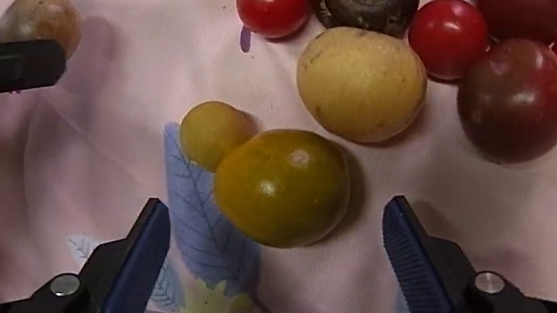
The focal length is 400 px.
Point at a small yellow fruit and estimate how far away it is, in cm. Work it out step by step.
Location: (212, 127)
Edge pixels: (185, 155), (237, 109)
Size in pixels = sqrt((237 - 185)^2 + (155 - 109)^2) = 69 px
Real size ≈ 2.5 cm
Depth = focal length * real size / size in pixels = 400 * 2.5 / 69 = 14.5 cm
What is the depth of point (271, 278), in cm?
13.3
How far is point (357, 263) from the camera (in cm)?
12.8
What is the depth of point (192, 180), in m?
0.153
